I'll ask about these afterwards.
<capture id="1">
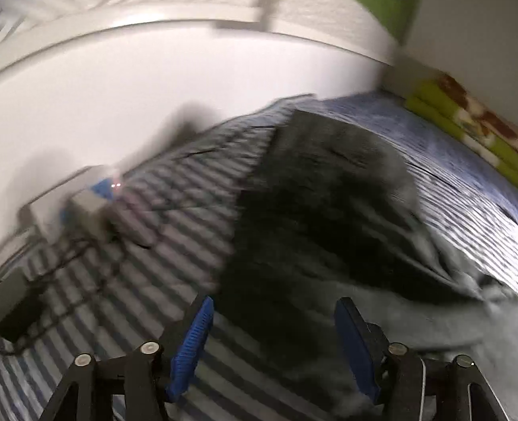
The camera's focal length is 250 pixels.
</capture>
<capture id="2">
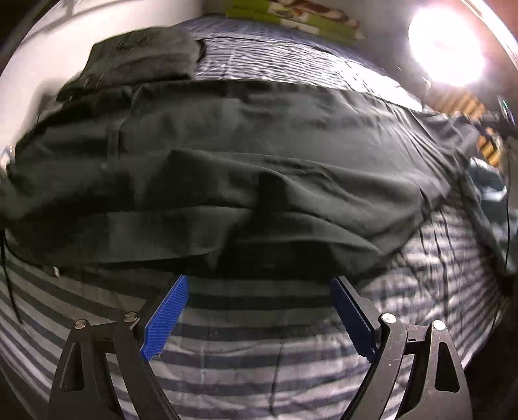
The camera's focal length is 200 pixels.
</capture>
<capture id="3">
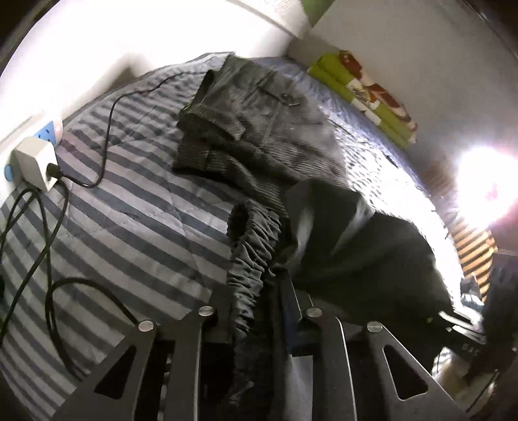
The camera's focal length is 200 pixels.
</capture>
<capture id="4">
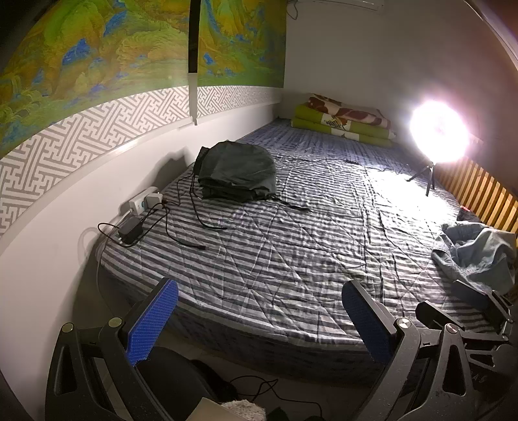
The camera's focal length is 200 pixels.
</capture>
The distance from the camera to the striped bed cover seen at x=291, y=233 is 0.547 meters.
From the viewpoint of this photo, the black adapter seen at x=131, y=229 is 0.508 meters away.
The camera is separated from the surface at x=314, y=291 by 0.396 meters.
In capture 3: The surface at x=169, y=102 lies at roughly 0.255 meters from the camera.
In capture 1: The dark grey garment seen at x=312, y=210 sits 0.236 meters from the camera.
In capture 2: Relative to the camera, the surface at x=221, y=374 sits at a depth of 0.104 meters.
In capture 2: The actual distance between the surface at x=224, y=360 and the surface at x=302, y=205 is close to 0.125 meters.
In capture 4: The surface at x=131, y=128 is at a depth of 0.468 meters.
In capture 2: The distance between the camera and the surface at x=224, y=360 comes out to 0.109 meters.
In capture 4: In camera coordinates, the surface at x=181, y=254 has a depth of 0.480 meters.
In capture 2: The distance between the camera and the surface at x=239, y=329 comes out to 0.121 meters.
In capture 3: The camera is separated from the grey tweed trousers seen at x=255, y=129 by 0.196 meters.
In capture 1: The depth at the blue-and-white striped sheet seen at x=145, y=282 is 0.212 meters.
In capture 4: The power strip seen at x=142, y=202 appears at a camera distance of 0.609 meters.
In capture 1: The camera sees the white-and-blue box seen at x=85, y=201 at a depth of 0.220 meters.
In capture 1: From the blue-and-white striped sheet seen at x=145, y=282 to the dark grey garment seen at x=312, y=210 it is 0.178 meters.
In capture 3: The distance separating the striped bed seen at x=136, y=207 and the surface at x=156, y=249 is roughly 0.045 meters.
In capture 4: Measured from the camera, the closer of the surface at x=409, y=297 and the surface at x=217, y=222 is the surface at x=409, y=297.
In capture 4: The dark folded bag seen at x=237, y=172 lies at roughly 0.722 meters from the camera.
